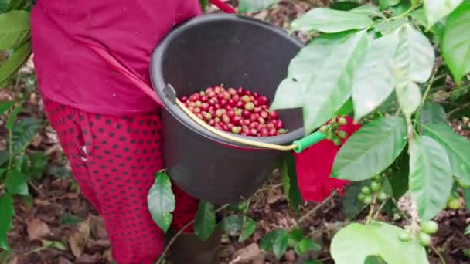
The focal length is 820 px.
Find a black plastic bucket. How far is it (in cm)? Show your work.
Location: (212, 68)
Edge pixels: (212, 202), (226, 14)
Size in pixels = sqrt((226 - 212)^2 + (202 - 14)^2) = 189 px
True size ≈ 36.1 cm
Depth = focal length * true size / size in pixels = 820 * 36.1 / 189 = 156.6 cm
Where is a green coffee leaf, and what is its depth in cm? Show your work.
Location: (324, 80)
Edge pixels: (296, 107), (361, 31)
Size in pixels = sqrt((361 - 296)^2 + (107 - 31)^2) = 100 px
True size ≈ 12.3 cm
Depth = focal length * true size / size in pixels = 820 * 12.3 / 100 = 100.9 cm
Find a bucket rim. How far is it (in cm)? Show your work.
Location: (182, 115)
Edge pixels: (165, 36), (284, 144)
Size in pixels = sqrt((284 - 165)^2 + (144 - 36)^2) = 161 px
True size ≈ 27.8 cm
Depth = focal length * true size / size in pixels = 820 * 27.8 / 161 = 141.6 cm
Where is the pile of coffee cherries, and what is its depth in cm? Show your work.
Location: (235, 111)
Edge pixels: (182, 96), (286, 130)
Size in pixels = sqrt((286 - 182)^2 + (130 - 96)^2) = 109 px
True size ≈ 22.3 cm
Depth = focal length * true size / size in pixels = 820 * 22.3 / 109 = 167.8 cm
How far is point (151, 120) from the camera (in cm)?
160.3
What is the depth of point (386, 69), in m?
0.967
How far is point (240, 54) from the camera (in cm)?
163.6
